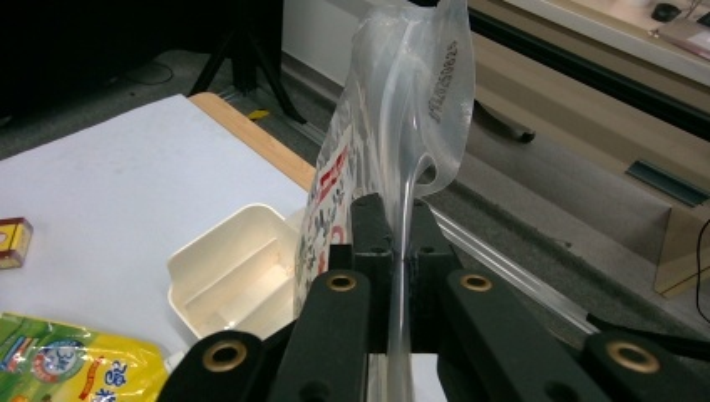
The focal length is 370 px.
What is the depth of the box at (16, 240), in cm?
46.1
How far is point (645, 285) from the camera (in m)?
1.35
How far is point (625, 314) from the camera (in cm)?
126.0
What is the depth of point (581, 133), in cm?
122.8
